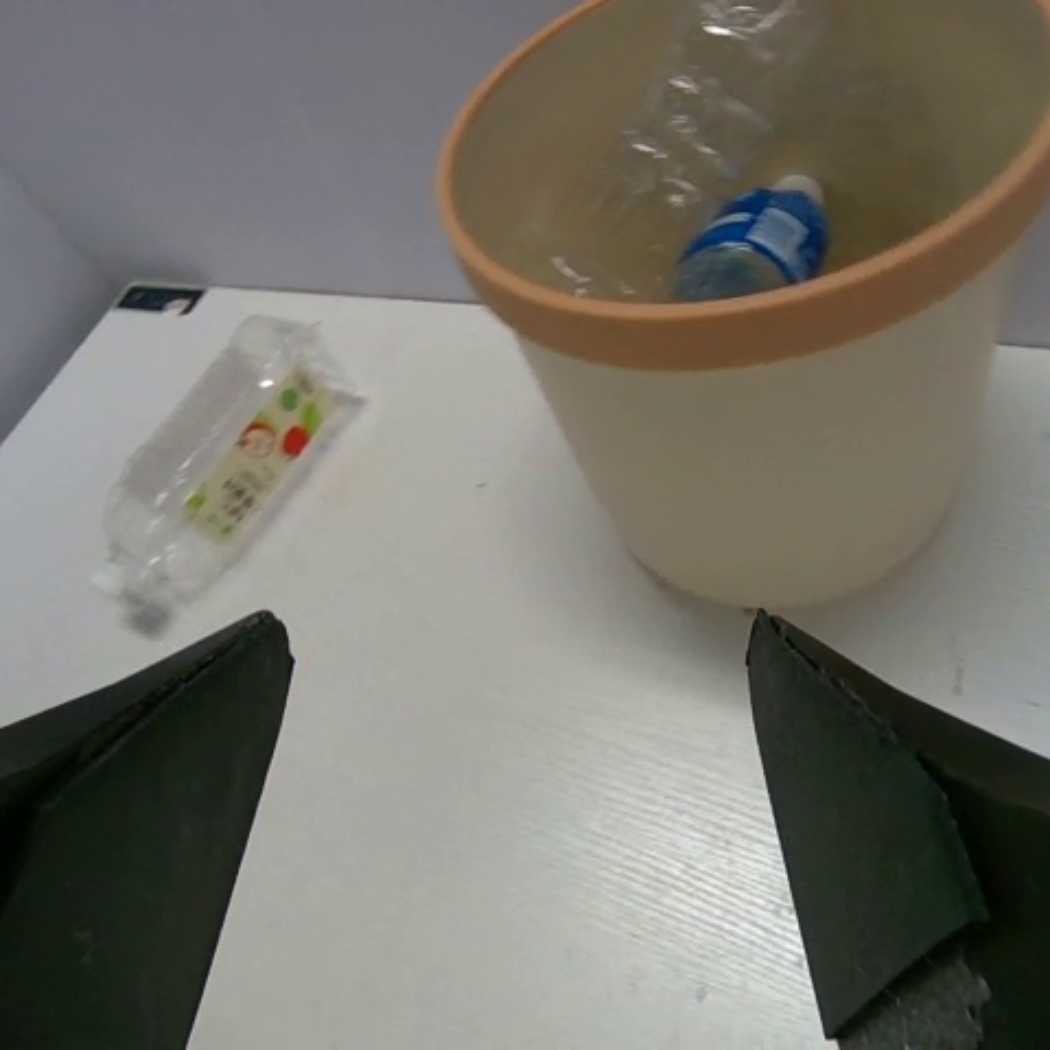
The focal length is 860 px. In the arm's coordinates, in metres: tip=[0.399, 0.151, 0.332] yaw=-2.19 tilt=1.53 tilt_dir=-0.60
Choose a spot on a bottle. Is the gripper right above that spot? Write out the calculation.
Bottle: pixel (764, 241)
Spot straight below the gripper: (734, 965)
Error right in the picture ≈ 0.067 m
Error up in the picture ≈ 0.274 m
Picture right, in the arm's axes = (cos(yaw), sin(yaw)) = (cos(-2.19), sin(-2.19)) = (-0.580, -0.814)
Picture up, in the arm's axes = (-sin(yaw), cos(yaw)) = (0.814, -0.580)
Move = error right × picture right + error up × picture up = 0.067 × (-0.580, -0.814) + 0.274 × (0.814, -0.580) = (0.184, -0.213) m
Target = tip + move = (0.399, 0.151) + (0.184, -0.213) = (0.583, -0.062) m
Length of the move = √(0.184² + (-0.213)²) = 0.281 m
Lined up (within 0.02 m)? 0.281 ≥ 0.02, so no
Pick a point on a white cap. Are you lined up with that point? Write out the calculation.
White cap: pixel (795, 184)
Spot straight below the gripper: (734, 965)
Error right in the picture ≈ 0.089 m
Error up in the picture ≈ 0.331 m
Picture right, in the arm's axes = (cos(yaw), sin(yaw)) = (cos(-2.19), sin(-2.19)) = (-0.580, -0.814)
Picture up, in the arm's axes = (-sin(yaw), cos(yaw)) = (0.814, -0.580)
Move = error right × picture right + error up × picture up = 0.089 × (-0.580, -0.814) + 0.331 × (0.814, -0.580) = (0.218, -0.264) m
Target = tip + move = (0.399, 0.151) + (0.218, -0.264) = (0.617, -0.113) m
Length of the move = √(0.218² + (-0.264)²) = 0.342 m
Lined up (within 0.02 m)? 0.342 ≥ 0.02, so no
